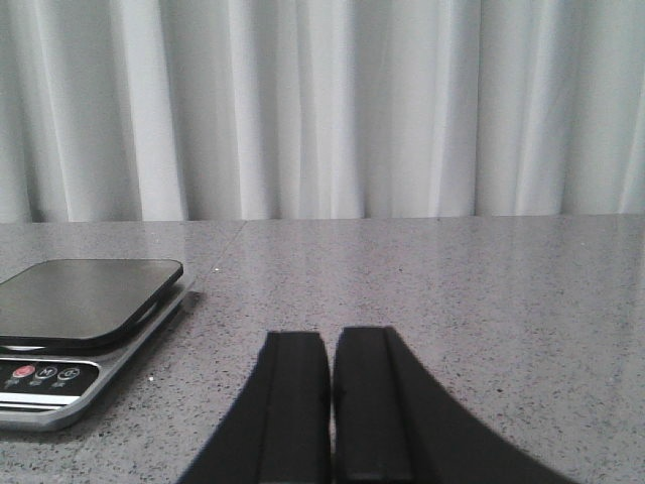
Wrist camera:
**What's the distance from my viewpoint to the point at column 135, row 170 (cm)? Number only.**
76.8

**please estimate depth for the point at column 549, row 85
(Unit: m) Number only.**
0.674

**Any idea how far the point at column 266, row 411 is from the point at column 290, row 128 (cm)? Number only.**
67.9

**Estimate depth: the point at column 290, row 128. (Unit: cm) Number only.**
73.0

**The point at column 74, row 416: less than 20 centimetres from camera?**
No.

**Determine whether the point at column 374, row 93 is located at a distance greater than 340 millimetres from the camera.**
Yes.

